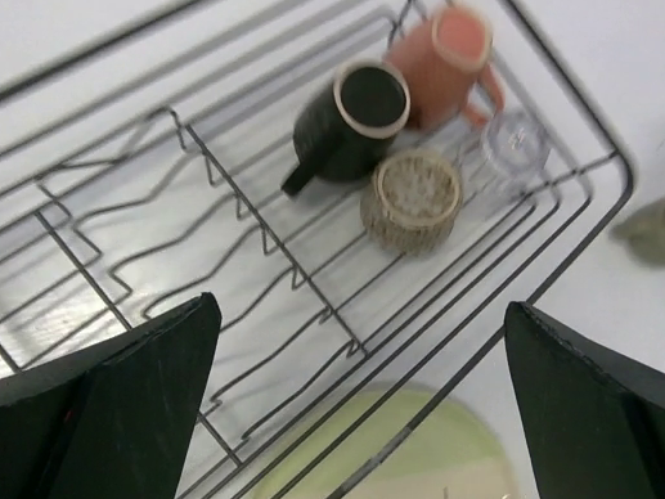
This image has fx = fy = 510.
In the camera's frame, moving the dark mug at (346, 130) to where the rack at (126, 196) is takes 16 cm to the left, 4 cm down and 4 cm forward.
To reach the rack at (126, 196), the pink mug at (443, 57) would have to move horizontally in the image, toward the left.
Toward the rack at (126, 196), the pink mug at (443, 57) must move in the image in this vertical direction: down.
